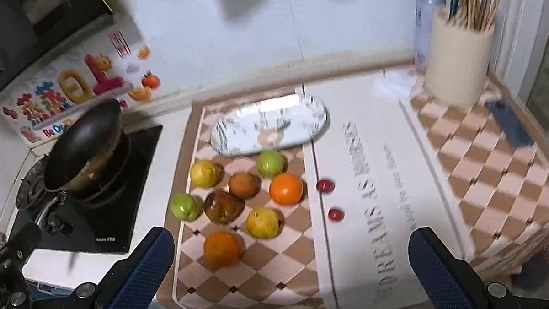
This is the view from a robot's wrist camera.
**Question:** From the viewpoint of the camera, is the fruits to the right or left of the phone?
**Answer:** left

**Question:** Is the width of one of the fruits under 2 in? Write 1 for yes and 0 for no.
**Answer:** 0

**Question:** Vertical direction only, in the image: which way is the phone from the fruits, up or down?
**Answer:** up

